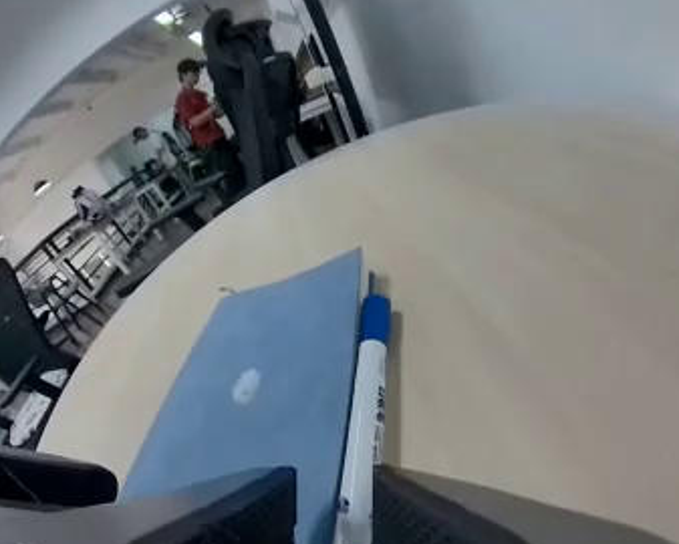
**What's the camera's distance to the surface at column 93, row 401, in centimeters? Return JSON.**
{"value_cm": 25.1}

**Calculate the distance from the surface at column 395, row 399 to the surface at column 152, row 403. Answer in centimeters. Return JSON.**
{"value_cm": 20.0}

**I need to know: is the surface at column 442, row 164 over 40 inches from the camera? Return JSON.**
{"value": false}

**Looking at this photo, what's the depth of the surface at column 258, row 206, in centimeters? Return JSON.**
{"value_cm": 53.7}

